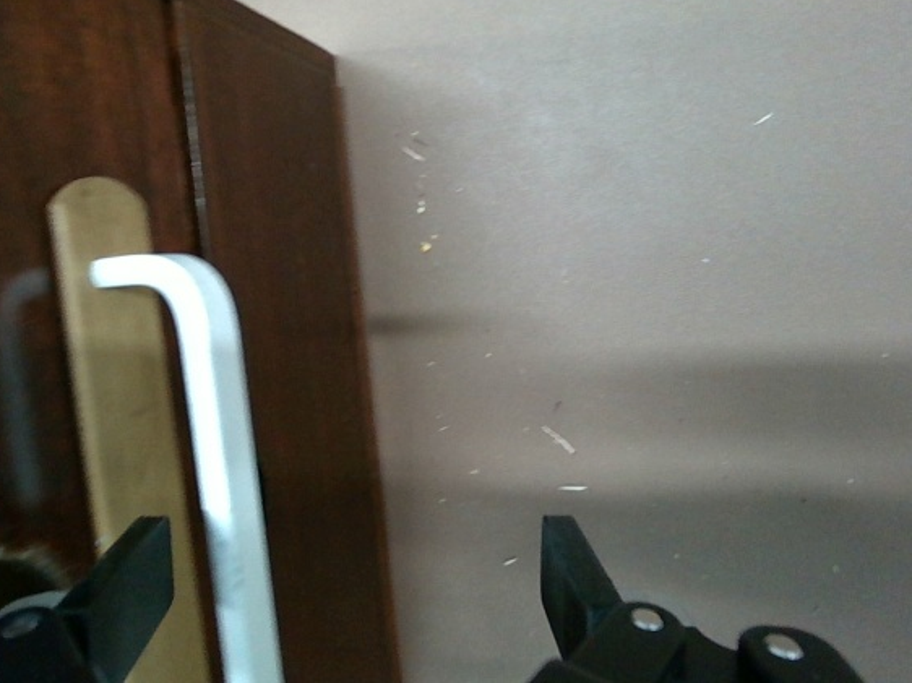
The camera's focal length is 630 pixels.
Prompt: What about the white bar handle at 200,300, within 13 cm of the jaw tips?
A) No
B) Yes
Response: B) Yes

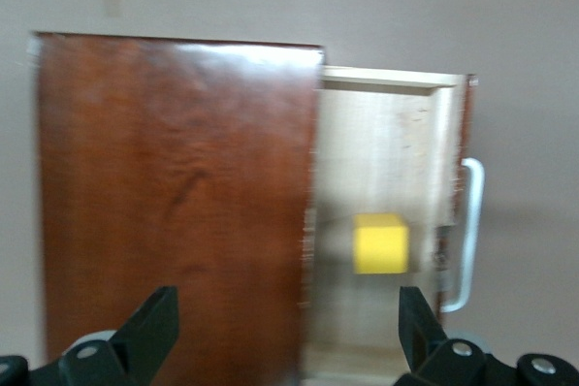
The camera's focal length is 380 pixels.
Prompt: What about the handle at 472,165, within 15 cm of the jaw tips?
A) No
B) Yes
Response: A) No

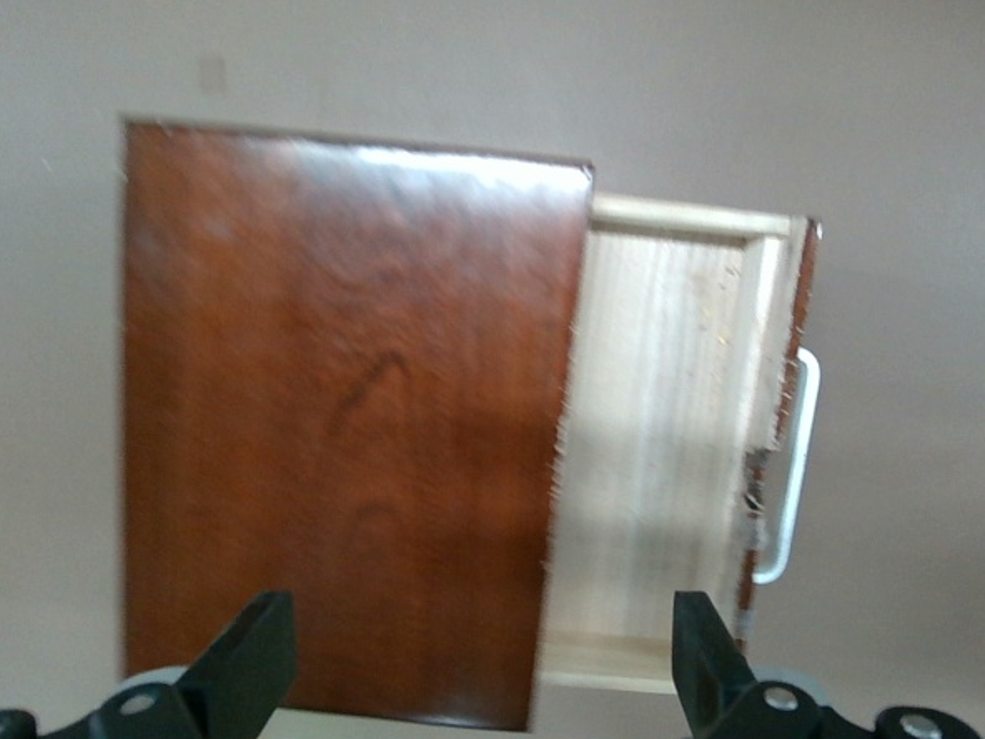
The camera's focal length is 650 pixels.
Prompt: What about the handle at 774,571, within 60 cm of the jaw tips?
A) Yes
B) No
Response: A) Yes

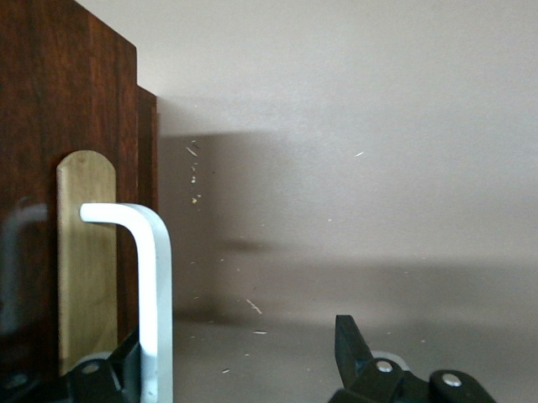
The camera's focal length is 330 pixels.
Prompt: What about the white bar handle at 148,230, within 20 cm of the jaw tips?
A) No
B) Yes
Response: B) Yes

